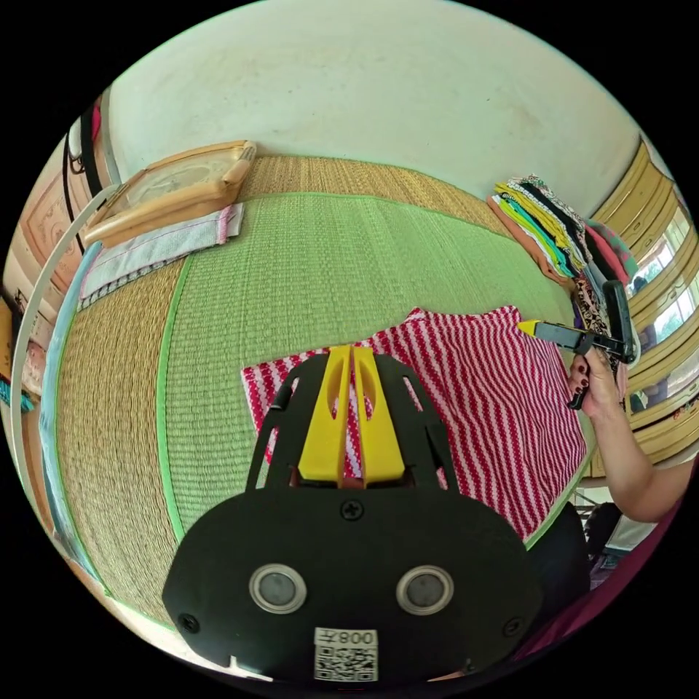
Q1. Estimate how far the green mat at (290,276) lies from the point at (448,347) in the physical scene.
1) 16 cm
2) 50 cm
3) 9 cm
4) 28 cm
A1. 4) 28 cm

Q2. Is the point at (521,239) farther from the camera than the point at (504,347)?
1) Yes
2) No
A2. 1) Yes

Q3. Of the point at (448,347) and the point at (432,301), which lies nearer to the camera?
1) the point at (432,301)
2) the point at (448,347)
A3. 2) the point at (448,347)

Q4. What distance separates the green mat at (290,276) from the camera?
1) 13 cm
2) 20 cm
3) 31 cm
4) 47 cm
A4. 3) 31 cm

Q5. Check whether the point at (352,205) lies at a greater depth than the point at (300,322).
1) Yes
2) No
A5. 1) Yes

